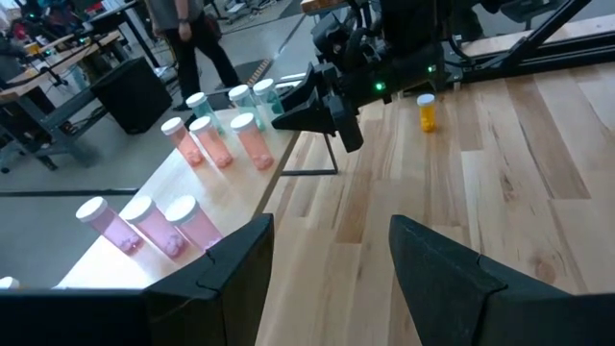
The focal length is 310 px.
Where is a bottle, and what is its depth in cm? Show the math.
Position in the image: (244, 123)
Edges: (239, 115), (265, 168)
Span in the image = √((265 − 239)² + (168 − 115)²) = 59 px
True span ≈ 6.4 cm
Distance = focal length × true span / span in the image = 310 × 6.4 / 59 = 33.6 cm
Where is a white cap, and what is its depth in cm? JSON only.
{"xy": [92, 208], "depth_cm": 28.4}
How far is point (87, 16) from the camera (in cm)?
337.4
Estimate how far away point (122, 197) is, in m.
2.333
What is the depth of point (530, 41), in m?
0.529
